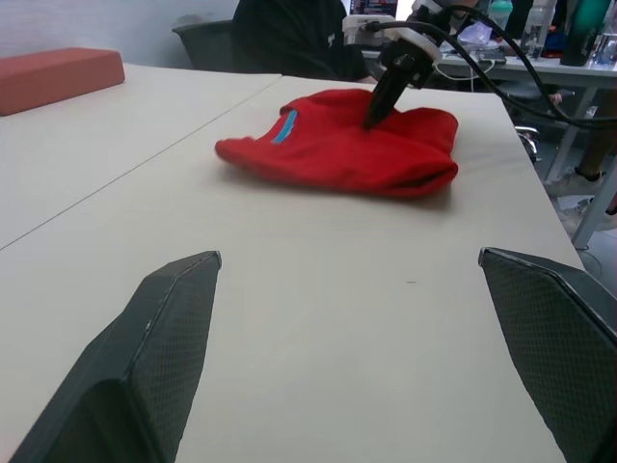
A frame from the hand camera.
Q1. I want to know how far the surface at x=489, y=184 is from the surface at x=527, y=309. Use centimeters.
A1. 31.4 cm.

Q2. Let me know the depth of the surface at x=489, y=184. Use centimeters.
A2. 36.0 cm.

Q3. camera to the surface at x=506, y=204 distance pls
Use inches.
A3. 13.0 in.

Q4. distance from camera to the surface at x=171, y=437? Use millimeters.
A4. 66 mm.

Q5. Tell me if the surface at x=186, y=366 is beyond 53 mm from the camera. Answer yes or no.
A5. Yes.

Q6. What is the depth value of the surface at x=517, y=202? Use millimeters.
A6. 333 mm.

